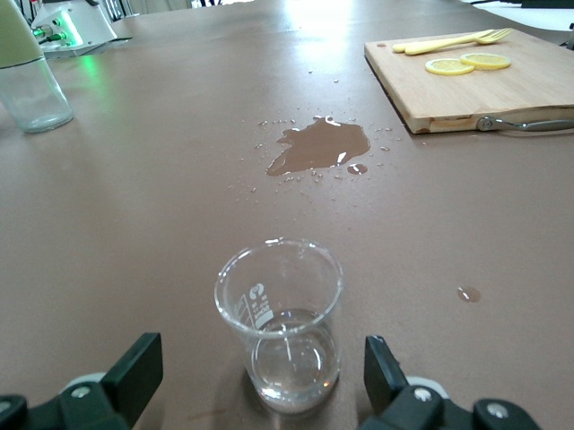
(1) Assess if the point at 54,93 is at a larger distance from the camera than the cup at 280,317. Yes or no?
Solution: yes
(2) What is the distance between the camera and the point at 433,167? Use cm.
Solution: Roughly 29.3 centimeters.
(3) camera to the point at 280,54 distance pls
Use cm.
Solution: That's 66.4 centimeters.
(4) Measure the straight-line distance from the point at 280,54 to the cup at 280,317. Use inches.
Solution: ~23.7 inches
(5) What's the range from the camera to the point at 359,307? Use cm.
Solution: I'd say 19.1 centimeters.
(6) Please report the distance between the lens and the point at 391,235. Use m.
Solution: The camera is 0.234 meters from the point at 391,235.
